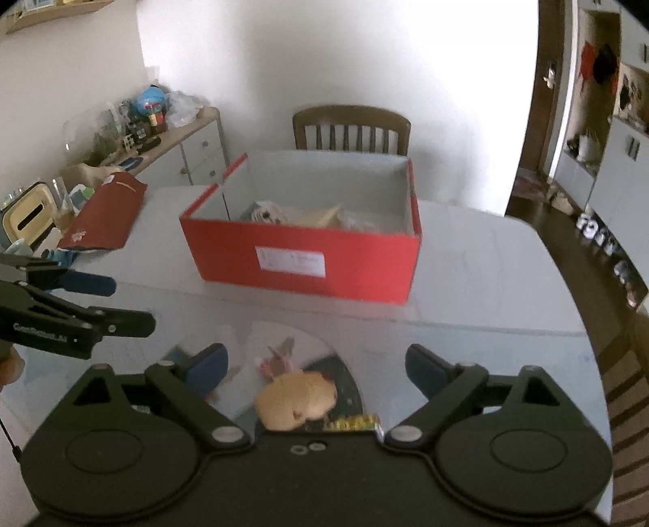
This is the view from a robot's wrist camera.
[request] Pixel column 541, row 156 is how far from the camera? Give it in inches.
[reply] Around 88 inches.
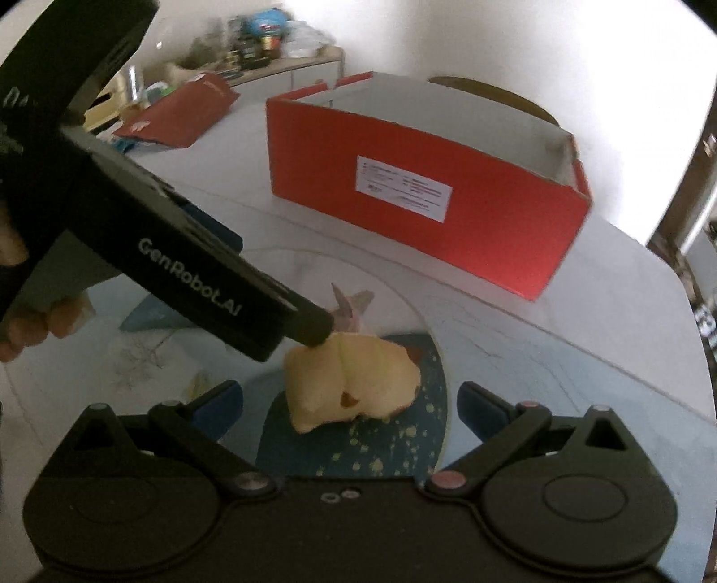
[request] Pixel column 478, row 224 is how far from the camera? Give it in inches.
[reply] Around 9 inches.
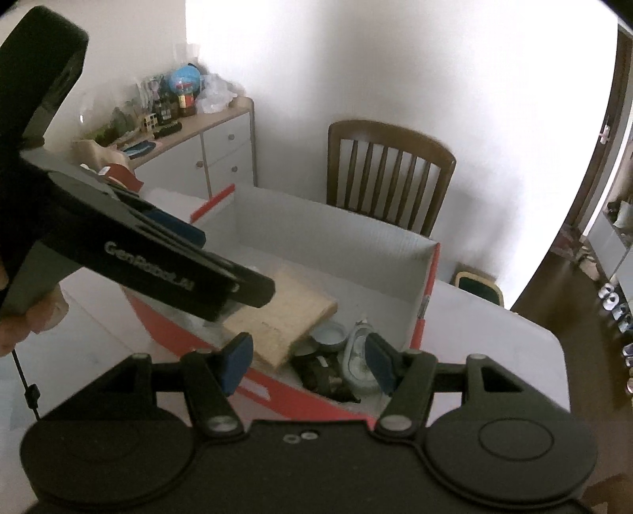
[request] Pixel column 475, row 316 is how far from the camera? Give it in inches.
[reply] Around 14 inches.
